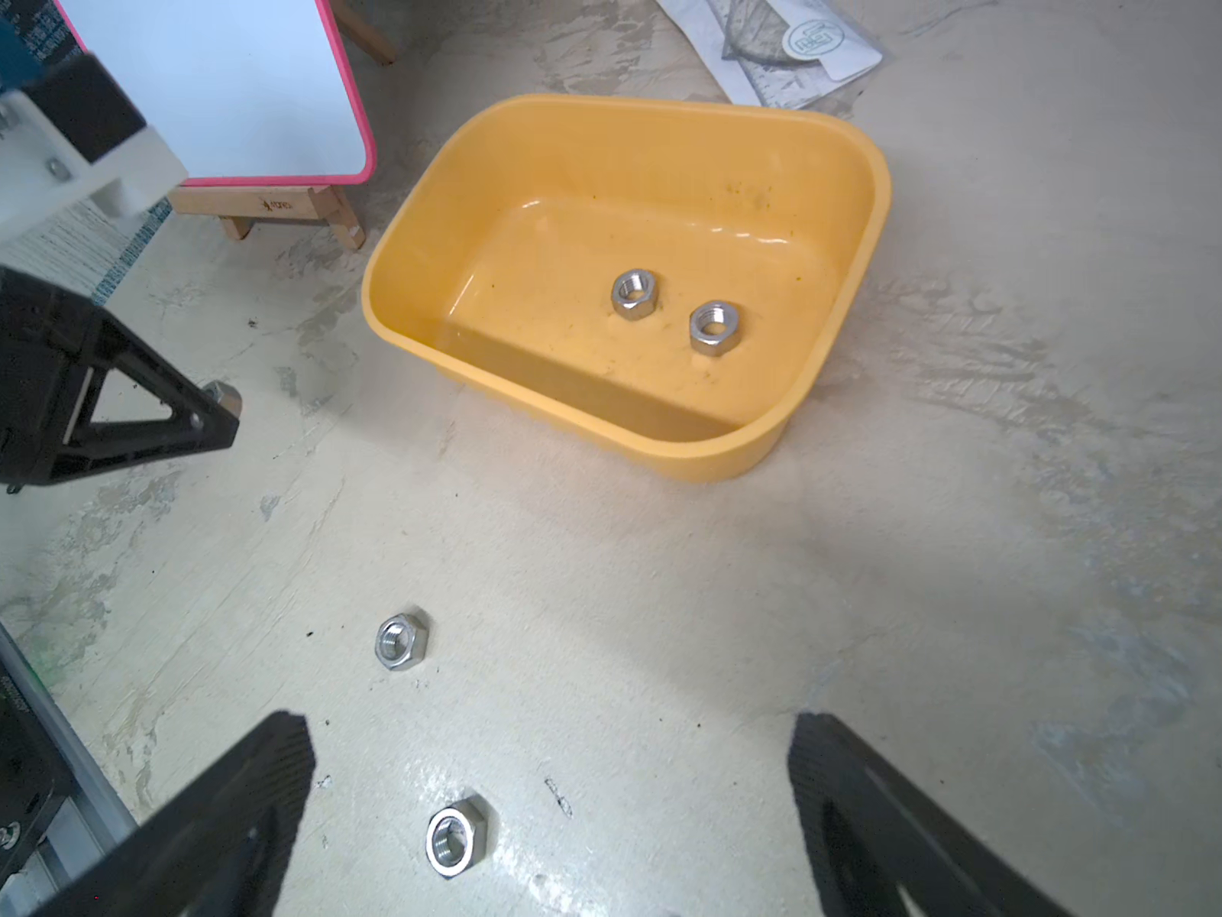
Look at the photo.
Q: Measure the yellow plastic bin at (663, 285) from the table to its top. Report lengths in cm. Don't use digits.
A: seven centimetres
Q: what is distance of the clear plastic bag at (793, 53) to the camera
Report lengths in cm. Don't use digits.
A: thirty-two centimetres
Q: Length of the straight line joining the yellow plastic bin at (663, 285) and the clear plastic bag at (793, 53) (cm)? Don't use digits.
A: seventeen centimetres
